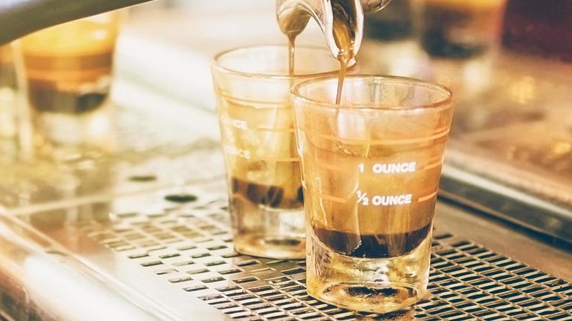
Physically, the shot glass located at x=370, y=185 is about 0.065 m in length.
